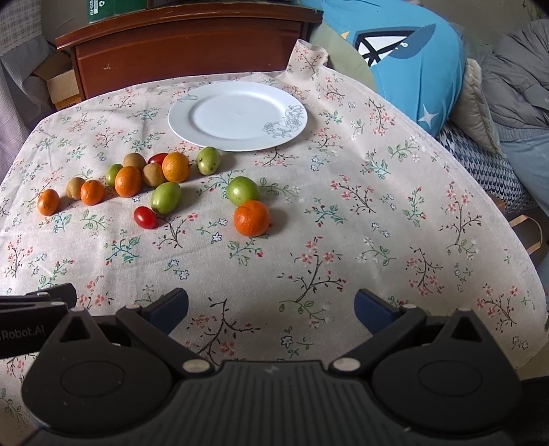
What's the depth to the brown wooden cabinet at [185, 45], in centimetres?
approximately 35.0 cm
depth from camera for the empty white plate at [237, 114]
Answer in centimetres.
approximately 35.1 cm
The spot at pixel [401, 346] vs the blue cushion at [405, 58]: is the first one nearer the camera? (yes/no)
yes
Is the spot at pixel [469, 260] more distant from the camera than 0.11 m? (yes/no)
yes
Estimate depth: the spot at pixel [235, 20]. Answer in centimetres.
approximately 33.3 cm
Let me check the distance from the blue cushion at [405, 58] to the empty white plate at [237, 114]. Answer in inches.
approximately 9.8 in
